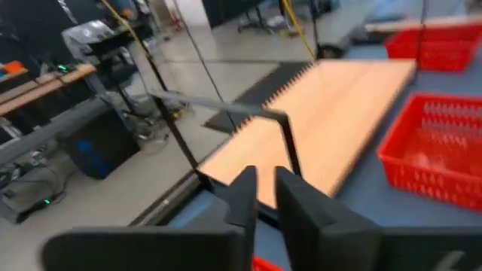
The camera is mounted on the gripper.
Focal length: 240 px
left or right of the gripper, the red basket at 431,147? right
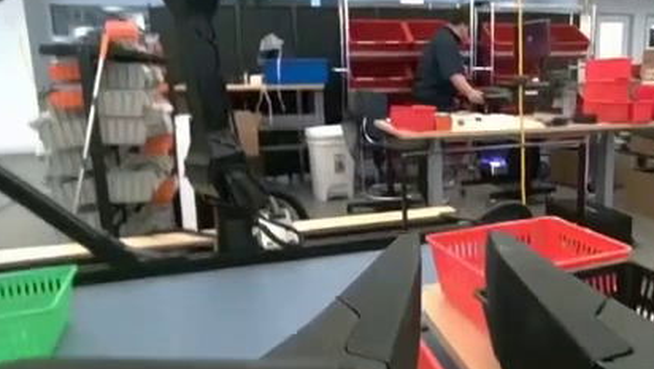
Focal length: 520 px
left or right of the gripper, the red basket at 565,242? right
